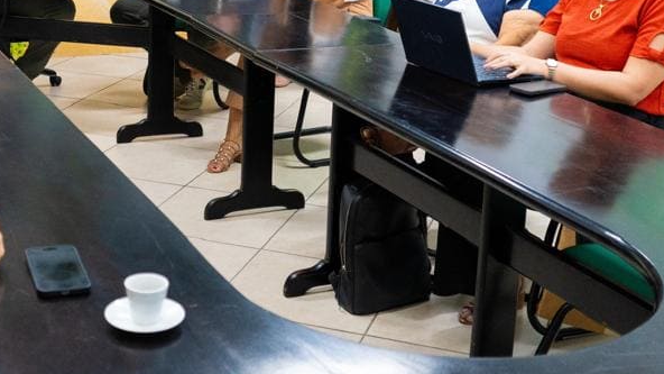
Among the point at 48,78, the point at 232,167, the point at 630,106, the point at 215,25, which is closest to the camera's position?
the point at 630,106

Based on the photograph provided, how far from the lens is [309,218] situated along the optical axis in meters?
3.86

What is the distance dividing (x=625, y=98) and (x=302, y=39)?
39.7 inches

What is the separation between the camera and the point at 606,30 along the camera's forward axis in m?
2.93

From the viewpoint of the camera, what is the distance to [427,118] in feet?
7.97

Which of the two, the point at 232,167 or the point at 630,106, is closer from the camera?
the point at 630,106

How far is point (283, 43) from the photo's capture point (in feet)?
10.4

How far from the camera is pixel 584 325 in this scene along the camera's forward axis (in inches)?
116

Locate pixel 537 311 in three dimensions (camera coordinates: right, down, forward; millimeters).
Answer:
(602, 363, 3119)

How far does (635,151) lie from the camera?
7.46ft

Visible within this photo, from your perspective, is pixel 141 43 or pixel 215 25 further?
pixel 141 43

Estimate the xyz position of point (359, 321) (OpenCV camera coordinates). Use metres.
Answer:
(0.08, 0.39, 3.07)

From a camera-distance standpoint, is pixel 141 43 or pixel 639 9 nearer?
pixel 639 9

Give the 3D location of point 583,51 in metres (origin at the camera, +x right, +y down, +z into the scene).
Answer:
(0.73, -0.40, 3.02)

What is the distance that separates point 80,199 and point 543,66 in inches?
57.6

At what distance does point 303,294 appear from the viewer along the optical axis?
3211 mm

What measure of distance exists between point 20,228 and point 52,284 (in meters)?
0.25

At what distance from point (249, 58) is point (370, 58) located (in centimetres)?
57

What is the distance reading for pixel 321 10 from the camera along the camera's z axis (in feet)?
12.3

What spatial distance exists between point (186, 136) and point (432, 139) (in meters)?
2.61

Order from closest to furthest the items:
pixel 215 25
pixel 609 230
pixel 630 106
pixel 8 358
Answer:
pixel 8 358
pixel 609 230
pixel 630 106
pixel 215 25

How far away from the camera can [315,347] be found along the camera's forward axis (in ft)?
4.61

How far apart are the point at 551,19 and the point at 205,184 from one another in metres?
1.60
